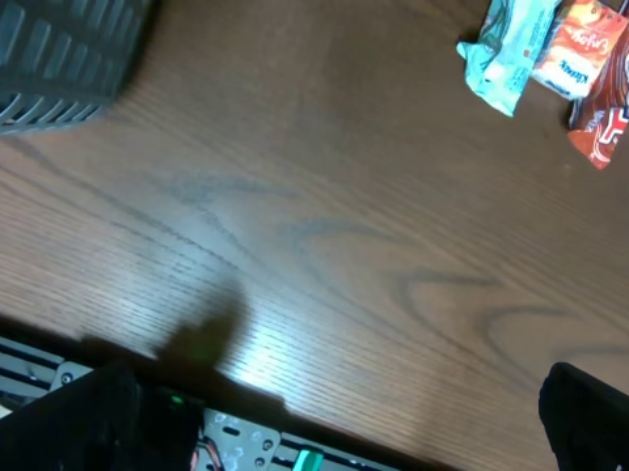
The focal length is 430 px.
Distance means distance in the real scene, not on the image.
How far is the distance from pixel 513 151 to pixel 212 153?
0.271m

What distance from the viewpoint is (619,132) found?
13.45 inches

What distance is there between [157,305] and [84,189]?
11.9 cm

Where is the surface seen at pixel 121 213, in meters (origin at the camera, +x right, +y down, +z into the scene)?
(-0.168, -0.019, 0.378)

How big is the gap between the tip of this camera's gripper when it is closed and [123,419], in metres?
0.047

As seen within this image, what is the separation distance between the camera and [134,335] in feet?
1.306

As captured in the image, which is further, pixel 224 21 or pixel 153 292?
pixel 153 292

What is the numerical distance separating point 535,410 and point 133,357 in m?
0.407

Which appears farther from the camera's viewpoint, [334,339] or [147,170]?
[334,339]

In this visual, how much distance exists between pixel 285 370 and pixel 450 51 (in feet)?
1.082

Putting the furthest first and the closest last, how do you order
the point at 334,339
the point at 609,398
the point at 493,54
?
the point at 334,339
the point at 493,54
the point at 609,398

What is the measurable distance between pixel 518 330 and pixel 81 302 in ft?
1.362

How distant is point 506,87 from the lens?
1.143ft

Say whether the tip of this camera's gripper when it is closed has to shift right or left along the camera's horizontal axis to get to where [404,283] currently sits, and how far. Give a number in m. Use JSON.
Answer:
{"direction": "right", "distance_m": 0.082}

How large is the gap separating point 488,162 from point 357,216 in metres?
0.131

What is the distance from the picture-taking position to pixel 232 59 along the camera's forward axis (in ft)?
1.182

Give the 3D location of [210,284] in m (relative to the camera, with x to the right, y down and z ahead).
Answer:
(-0.095, 0.045, 0.393)

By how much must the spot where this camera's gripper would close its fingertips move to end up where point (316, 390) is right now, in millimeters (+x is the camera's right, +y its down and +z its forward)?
(-2, 118, 321)

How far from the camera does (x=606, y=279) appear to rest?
0.411 meters

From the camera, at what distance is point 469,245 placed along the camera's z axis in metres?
0.398

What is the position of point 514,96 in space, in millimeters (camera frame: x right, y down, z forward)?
(170, -119, 352)

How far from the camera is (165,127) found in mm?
367

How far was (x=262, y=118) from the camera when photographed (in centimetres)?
37.0

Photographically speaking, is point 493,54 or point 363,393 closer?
point 493,54

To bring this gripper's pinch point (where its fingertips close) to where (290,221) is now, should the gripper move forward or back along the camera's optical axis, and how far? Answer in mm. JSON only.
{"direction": "forward", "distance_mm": 291}

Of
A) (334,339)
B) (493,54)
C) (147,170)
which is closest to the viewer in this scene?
(493,54)

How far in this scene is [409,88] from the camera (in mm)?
370
